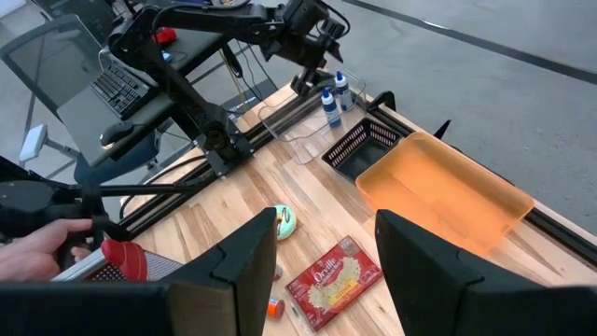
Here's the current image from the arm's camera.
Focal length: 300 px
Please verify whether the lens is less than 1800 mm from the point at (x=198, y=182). Yes.
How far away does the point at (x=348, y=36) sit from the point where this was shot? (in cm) That's 261.9 cm.
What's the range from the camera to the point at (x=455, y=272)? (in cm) 6.3 cm or so.
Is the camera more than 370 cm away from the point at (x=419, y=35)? No.
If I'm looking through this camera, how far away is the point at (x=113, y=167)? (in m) Estimated at 1.629 m.
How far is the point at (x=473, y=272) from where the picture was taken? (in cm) Its depth is about 6.2 cm.
